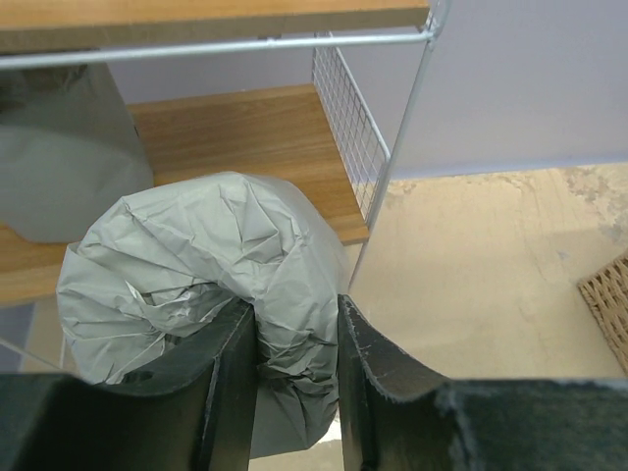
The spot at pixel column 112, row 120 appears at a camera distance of 22 cm.
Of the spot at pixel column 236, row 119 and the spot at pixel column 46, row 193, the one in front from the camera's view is the spot at pixel column 46, row 193.
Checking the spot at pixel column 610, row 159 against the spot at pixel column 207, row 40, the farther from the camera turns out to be the spot at pixel column 610, row 159.
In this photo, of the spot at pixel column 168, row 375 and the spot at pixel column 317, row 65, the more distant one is the spot at pixel column 317, row 65.
